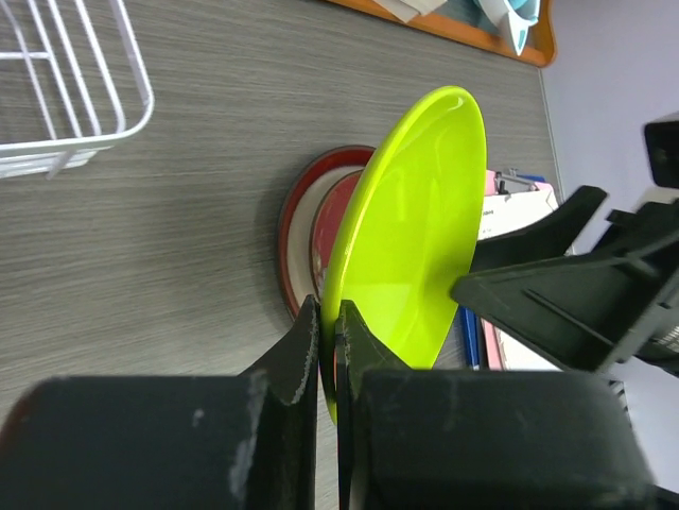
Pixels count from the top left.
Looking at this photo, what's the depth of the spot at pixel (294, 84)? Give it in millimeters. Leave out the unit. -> 361
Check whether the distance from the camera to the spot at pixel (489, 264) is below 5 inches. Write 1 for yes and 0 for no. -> 0
